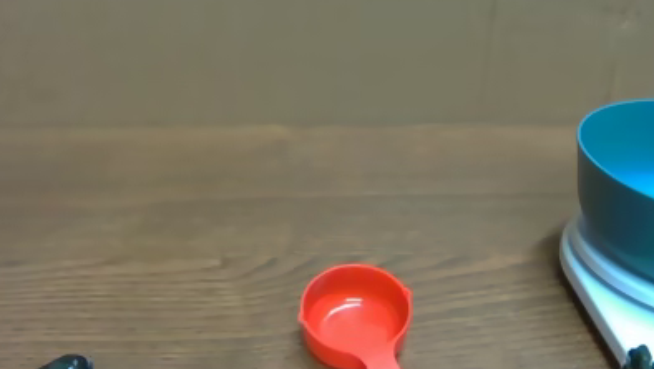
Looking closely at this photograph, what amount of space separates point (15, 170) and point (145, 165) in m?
0.122

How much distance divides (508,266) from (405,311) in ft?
0.376

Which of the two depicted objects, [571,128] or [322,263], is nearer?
[322,263]

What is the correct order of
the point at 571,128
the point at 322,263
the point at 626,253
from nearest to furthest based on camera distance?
the point at 626,253, the point at 322,263, the point at 571,128

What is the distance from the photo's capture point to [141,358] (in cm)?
32.0

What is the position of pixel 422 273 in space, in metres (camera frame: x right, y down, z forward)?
(0.068, 0.063, 0.378)

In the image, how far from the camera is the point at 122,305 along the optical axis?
36.2 cm

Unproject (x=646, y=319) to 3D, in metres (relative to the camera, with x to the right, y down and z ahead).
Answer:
(0.185, 0.078, 0.297)

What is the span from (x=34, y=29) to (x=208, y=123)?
0.199 meters

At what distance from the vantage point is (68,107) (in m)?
0.622

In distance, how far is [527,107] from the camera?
0.607 metres

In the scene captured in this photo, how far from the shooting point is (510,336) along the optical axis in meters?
0.322

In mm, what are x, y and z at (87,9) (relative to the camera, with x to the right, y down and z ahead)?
(-245, -179, 571)

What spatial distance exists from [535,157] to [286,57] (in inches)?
11.08

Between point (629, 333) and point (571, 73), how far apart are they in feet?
1.235

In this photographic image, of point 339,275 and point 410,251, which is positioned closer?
point 339,275

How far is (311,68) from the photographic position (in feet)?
1.947

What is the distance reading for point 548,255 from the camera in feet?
1.288

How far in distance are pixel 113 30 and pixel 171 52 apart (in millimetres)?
61

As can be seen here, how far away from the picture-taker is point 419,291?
0.362 m

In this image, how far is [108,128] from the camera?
0.616m

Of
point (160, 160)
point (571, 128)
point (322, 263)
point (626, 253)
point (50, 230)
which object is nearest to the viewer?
point (626, 253)

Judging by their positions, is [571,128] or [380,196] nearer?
[380,196]
